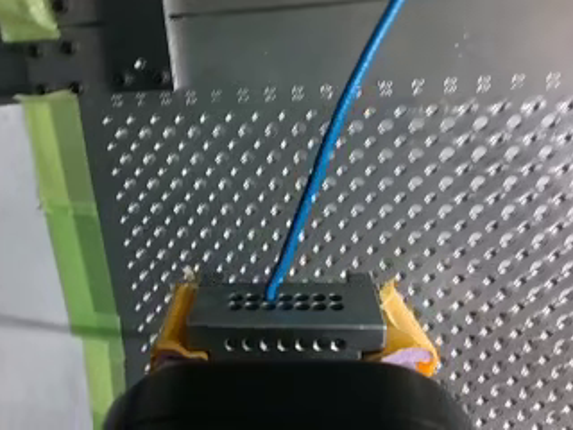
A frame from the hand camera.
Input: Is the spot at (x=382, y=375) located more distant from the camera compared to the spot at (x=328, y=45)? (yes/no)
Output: no
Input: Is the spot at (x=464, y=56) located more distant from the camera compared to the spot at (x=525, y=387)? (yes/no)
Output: no
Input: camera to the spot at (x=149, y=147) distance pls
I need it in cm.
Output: 41.3 centimeters
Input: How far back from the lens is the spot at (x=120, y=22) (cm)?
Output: 38.4 centimeters
